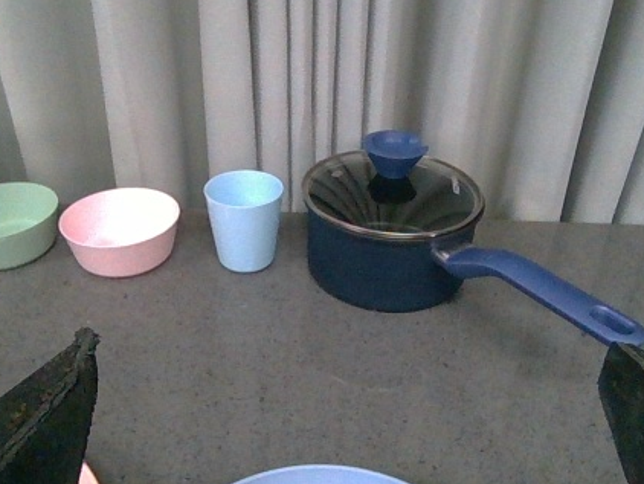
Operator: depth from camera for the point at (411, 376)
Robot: Roughly 49.3 centimeters.
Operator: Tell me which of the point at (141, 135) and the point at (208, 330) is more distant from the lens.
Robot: The point at (141, 135).
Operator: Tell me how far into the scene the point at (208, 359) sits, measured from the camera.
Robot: Roughly 50.0 centimeters.
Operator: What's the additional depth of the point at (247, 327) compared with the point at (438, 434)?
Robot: Roughly 9.2 centimeters.
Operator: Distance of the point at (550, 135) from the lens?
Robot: Roughly 66.2 centimeters.
